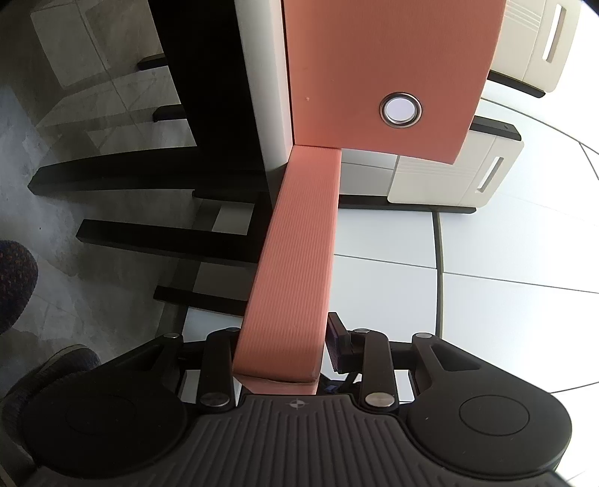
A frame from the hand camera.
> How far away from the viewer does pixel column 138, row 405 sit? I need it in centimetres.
It's roughly 5.2 cm from the lens.
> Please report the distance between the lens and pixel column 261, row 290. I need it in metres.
0.124 m, roughly.
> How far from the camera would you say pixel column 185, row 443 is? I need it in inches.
Maybe 1.7 in.
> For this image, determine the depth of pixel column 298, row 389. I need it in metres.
It's roughly 0.105 m from the lens.
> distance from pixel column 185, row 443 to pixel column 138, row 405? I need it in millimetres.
My estimate is 18 mm.
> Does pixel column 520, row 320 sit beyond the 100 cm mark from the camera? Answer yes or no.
No.
